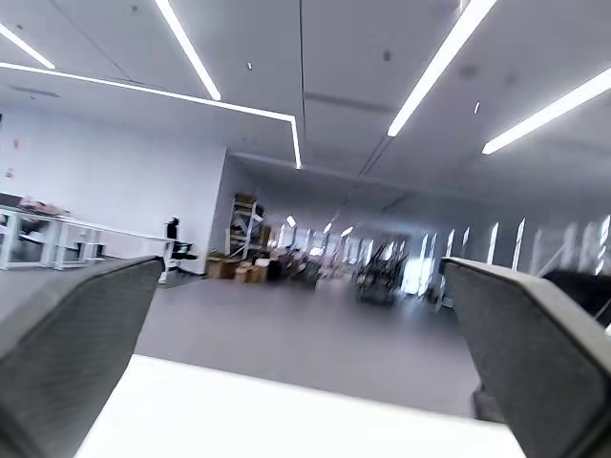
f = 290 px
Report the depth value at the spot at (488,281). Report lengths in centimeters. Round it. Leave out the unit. 7
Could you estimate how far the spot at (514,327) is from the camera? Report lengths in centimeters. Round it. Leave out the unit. 6
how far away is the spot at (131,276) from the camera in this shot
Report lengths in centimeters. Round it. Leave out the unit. 8
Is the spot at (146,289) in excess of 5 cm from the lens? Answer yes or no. Yes.
